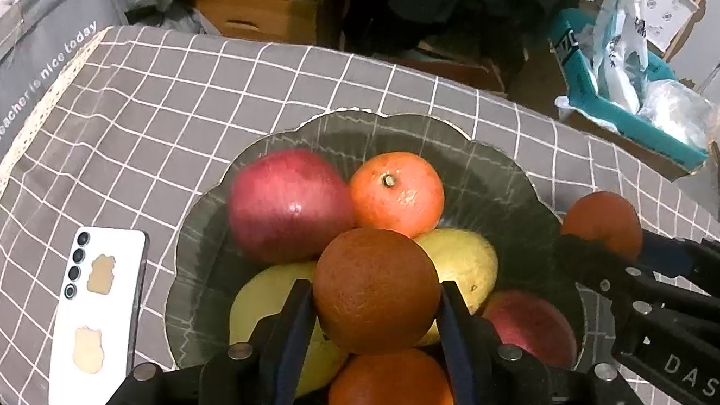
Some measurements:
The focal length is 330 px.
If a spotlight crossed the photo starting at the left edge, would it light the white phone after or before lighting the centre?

Before.

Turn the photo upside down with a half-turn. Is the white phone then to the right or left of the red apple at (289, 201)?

Right.

